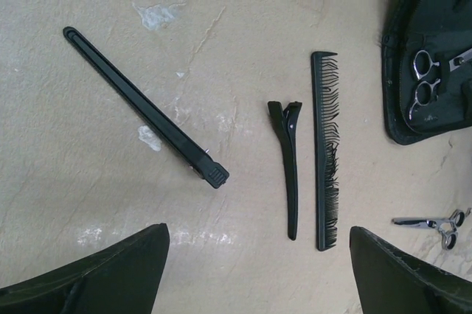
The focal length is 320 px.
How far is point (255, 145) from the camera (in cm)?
23.7
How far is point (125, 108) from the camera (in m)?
0.18
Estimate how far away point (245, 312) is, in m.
0.26
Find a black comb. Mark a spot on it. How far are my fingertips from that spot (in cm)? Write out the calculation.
Where the fingertips would meet: pixel (257, 231), depth: about 14.8 cm
Black comb: pixel (325, 75), depth: about 25.6 cm
Ahead = object depth - fingertip depth = 25.6 - 14.8 = 10.8 cm
Right of the fingertips: about 4.9 cm
Down from the fingertips: about -10.9 cm
Total distance = sqrt(ahead^2 + right^2 + down^2) = sqrt(10.8^2 + 4.9^2 + (-10.9)^2) = 16.1 cm
